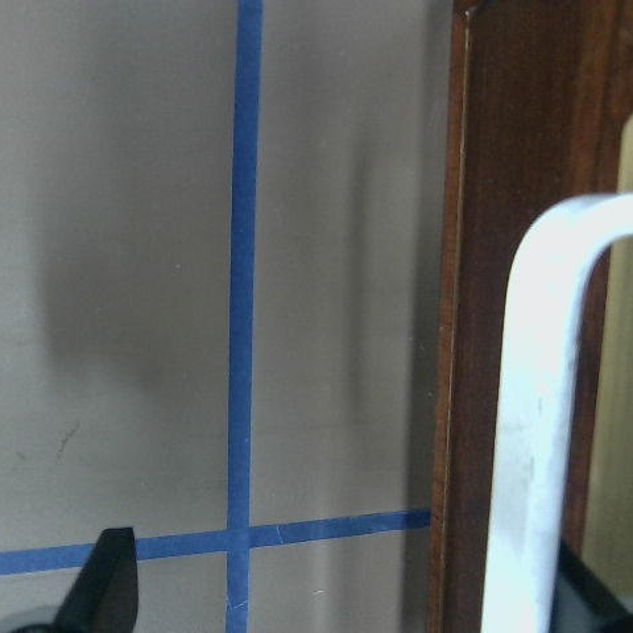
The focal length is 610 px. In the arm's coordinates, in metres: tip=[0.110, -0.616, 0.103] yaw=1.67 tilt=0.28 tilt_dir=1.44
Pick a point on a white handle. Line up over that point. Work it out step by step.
White handle: at (540, 397)
Where the gripper would land: (232, 413)
Offset right in the image ≈ 0.041 m
Offset up in the image ≈ 0.042 m
Image right, in the arm's axes = (cos(yaw), sin(yaw)) = (cos(1.67), sin(1.67)) = (-0.099, 0.995)
Image up, in the arm's axes = (-sin(yaw), cos(yaw)) = (-0.995, -0.099)
Move = offset right * image right + offset up * image up = 0.041 * (-0.099, 0.995) + 0.042 * (-0.995, -0.099) = (-0.046, 0.037) m
New position = tip + move = (0.110, -0.616) + (-0.046, 0.037) = (0.064, -0.579) m
Distance to move = sqrt((-0.046)^2 + 0.037^2) = 0.059 m
Lined up before the move (within 0.02 m)? 0.059 >= 0.02, so no
